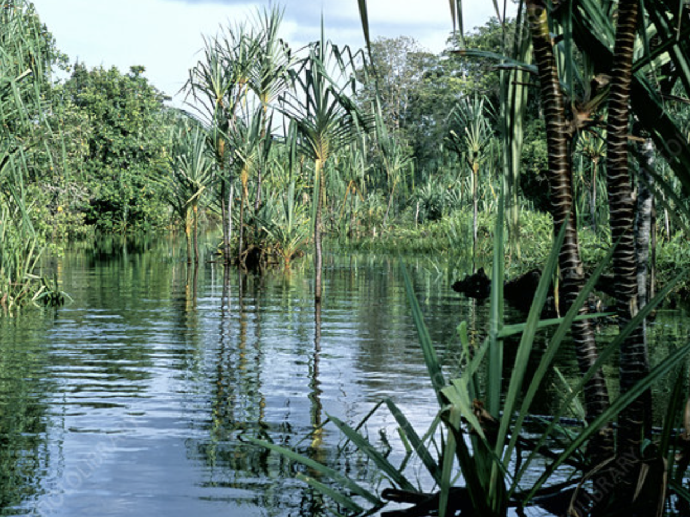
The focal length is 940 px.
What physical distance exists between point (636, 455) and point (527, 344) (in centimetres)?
101

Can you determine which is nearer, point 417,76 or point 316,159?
point 316,159

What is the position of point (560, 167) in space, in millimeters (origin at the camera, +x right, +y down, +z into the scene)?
(888, -374, 3894)

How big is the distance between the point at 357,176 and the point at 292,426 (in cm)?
1954

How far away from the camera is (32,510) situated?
4077mm

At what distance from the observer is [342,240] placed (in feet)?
106

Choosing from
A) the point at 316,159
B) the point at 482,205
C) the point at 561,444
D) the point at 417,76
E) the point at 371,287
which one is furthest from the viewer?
the point at 417,76

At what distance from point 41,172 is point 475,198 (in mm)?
10948

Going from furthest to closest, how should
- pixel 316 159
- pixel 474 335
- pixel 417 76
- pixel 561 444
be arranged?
pixel 417 76, pixel 316 159, pixel 474 335, pixel 561 444

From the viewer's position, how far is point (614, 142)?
3839 mm

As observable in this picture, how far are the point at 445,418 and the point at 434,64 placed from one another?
64.1m

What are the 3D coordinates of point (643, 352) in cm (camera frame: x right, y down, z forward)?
(123, 39, 391)

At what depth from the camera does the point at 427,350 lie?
360 centimetres

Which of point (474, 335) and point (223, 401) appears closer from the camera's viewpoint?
point (223, 401)

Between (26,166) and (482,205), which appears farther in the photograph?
(482,205)

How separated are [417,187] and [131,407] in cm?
3171

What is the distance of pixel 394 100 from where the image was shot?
64.8 m

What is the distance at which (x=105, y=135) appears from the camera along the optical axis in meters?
42.1

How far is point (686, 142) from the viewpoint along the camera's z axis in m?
3.70

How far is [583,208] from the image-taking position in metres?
24.7

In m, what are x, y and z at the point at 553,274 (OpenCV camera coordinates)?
(0.75, 0.06, 3.42)

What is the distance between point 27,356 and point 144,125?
1441 inches

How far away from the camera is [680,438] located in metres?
4.10
